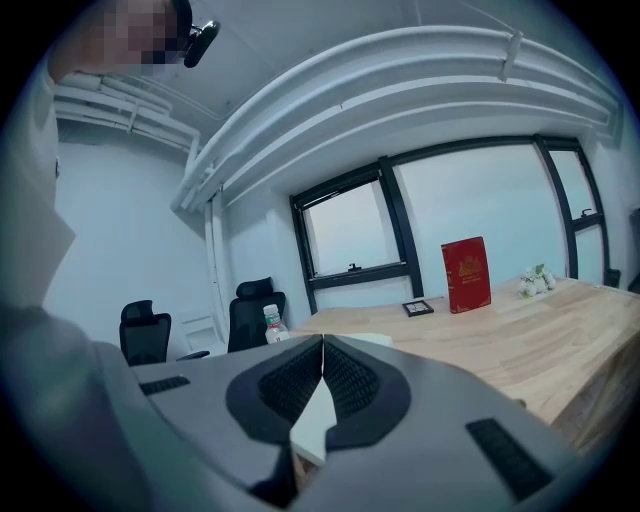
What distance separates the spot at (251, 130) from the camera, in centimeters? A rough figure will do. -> 119 centimeters.
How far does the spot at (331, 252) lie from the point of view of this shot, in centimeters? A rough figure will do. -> 135 centimeters.
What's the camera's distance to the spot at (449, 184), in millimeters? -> 882 millimeters.
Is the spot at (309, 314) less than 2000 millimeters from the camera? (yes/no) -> Yes.
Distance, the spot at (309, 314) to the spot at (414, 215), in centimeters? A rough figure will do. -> 121 centimeters.
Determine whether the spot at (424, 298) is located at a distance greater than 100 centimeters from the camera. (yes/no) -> No.
